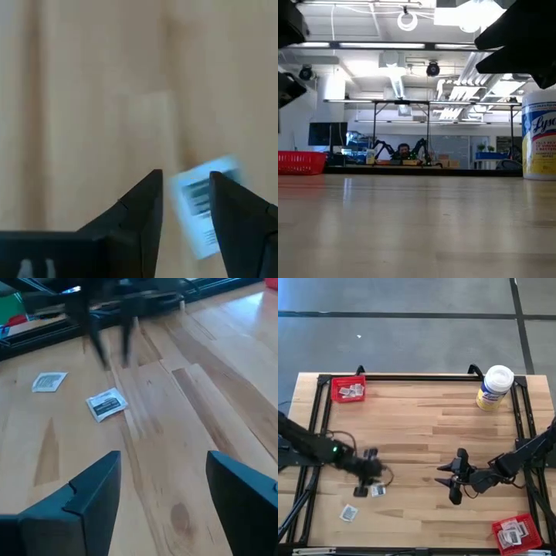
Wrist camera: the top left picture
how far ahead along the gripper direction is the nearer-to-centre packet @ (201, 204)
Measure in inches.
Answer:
1.7 inches
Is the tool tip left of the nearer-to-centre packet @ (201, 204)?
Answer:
yes
